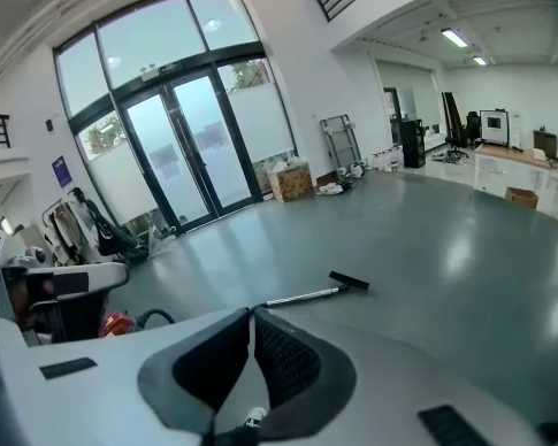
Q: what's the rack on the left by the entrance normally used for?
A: It's for hanging up clothes.
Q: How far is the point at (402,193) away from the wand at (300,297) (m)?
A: My estimate is 1.91 m.
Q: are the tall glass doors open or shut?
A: They're shut.
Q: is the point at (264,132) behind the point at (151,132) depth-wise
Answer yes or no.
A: Yes.
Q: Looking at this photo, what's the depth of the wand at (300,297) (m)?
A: That's 1.08 m.
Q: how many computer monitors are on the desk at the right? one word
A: One
